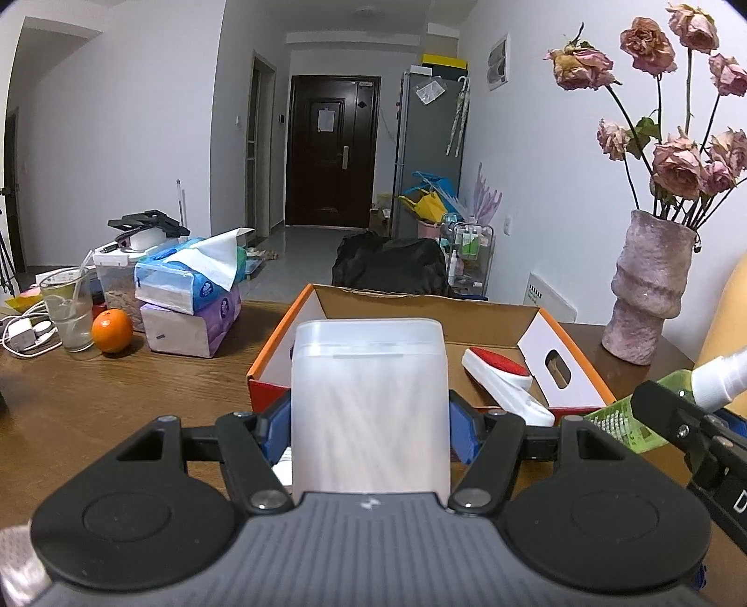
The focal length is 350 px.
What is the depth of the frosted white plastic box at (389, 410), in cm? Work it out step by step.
True span: about 6.0 cm
Endpoints: (291, 409), (449, 411)
Span in the image = sqrt((449 - 291)^2 + (411 - 409)^2) = 158 px
Depth = focal length * true span / span in the image = 350 * 6.0 / 158 = 13.3 cm
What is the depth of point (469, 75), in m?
2.358
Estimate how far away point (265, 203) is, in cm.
365.8
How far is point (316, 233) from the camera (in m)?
4.286
